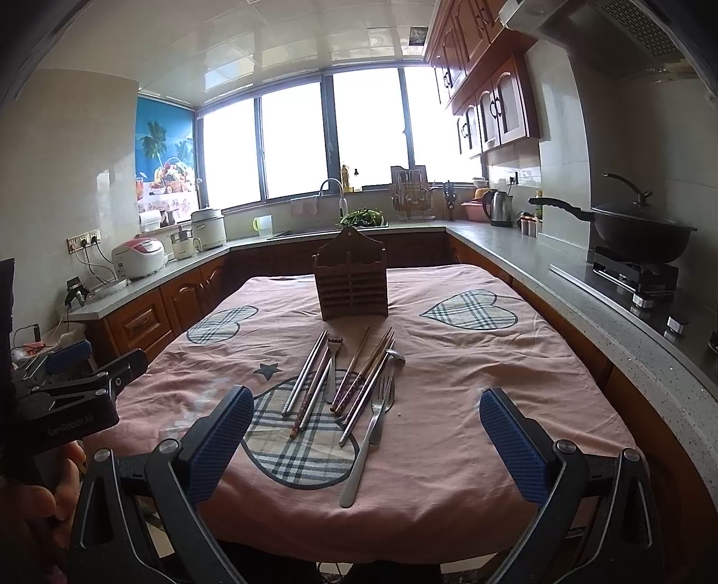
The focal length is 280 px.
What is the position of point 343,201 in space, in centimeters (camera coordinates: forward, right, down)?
(194.8, -16.3, -79.3)

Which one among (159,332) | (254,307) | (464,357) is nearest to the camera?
(464,357)

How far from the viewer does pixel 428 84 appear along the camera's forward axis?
179.2cm

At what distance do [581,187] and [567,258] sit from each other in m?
0.259

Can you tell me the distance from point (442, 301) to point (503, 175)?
1715 mm

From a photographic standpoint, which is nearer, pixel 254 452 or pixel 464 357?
pixel 254 452

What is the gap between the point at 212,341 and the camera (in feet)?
1.688

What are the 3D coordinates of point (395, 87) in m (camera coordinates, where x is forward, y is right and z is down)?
(1.837, 0.262, -1.920)

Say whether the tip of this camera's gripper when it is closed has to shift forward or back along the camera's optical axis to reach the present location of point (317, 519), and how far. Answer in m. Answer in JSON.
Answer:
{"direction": "forward", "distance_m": 0.058}

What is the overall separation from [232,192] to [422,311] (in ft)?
8.089

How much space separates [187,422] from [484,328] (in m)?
0.503

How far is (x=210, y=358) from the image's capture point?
45.3 cm

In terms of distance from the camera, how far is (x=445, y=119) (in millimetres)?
1881

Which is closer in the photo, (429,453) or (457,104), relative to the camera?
(429,453)

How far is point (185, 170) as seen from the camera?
6.359ft

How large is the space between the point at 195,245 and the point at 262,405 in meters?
1.772

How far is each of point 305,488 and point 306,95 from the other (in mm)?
2726

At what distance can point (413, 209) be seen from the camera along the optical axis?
6.170ft

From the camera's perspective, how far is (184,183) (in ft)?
6.447

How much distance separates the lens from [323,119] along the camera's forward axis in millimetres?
1982

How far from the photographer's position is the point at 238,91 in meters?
1.827

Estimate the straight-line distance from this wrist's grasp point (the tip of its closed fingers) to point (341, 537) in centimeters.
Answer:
16.5

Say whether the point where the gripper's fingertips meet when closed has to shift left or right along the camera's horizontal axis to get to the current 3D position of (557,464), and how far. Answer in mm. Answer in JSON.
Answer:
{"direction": "right", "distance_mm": 56}

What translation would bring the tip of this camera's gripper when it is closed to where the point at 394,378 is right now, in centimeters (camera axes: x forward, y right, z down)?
(24.5, 4.0, 6.1)

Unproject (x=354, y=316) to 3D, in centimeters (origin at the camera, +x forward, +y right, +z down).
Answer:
(58.7, -2.2, 1.7)

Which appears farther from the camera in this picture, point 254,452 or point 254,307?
point 254,307

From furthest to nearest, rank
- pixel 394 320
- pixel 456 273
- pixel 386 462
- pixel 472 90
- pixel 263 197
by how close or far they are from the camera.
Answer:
pixel 263 197 > pixel 472 90 > pixel 456 273 > pixel 394 320 > pixel 386 462
